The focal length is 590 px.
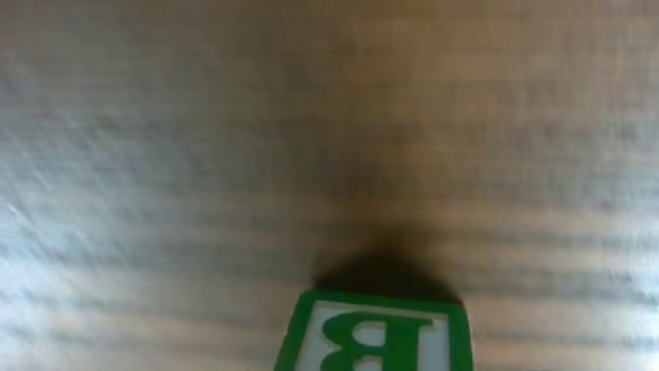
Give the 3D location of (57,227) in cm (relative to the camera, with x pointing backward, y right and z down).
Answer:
(-11.0, -5.0, 0.8)

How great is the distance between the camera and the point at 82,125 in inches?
3.89

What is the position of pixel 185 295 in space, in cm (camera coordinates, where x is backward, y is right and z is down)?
(-11.2, -2.7, 2.1)

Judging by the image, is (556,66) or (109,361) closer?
(556,66)

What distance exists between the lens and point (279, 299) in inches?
4.25

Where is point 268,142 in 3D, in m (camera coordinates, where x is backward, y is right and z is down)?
(-0.093, -0.009, -0.007)

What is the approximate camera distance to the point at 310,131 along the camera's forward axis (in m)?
0.091

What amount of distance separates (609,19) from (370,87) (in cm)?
3.3

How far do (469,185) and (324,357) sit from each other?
0.034 metres

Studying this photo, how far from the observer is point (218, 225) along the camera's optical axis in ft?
0.337

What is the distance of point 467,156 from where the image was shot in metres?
0.088

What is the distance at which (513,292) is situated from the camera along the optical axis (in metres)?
0.097

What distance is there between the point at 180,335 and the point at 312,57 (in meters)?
0.064

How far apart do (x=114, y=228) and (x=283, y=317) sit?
3.4cm

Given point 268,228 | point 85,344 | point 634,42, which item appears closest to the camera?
point 634,42

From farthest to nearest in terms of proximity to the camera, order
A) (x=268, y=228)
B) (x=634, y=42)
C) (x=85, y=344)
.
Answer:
1. (x=85, y=344)
2. (x=268, y=228)
3. (x=634, y=42)

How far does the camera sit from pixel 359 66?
85 millimetres

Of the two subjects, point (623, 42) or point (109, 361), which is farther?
point (109, 361)

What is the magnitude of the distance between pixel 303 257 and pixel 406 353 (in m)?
0.025

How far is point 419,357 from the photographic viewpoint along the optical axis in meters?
0.087

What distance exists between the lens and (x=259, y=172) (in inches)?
3.78

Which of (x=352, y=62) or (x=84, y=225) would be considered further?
(x=84, y=225)

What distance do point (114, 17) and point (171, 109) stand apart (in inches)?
0.61
